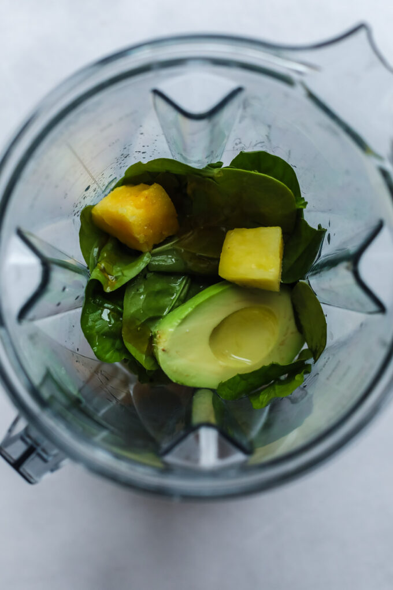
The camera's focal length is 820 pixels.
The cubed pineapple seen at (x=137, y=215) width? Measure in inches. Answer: 1.5 in.
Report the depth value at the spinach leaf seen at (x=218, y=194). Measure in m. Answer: 0.495 m.
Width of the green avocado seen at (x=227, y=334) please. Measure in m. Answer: 0.054 m.
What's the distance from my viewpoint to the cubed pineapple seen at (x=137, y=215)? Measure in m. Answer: 0.490 m.
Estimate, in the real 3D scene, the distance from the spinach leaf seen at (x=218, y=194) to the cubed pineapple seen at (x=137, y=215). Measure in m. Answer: 0.051 m.
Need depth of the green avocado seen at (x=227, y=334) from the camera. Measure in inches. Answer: 19.6 in.
